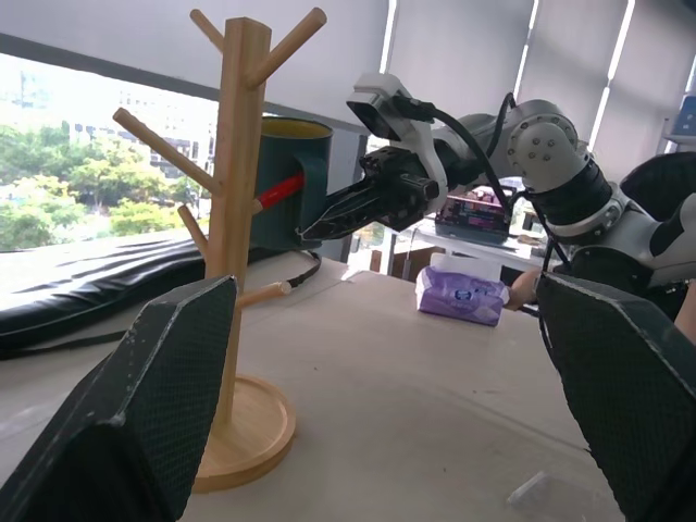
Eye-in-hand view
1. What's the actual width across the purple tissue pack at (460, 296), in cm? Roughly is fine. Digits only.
7
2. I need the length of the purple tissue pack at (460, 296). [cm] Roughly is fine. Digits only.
13
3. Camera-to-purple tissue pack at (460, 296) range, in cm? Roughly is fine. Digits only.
64
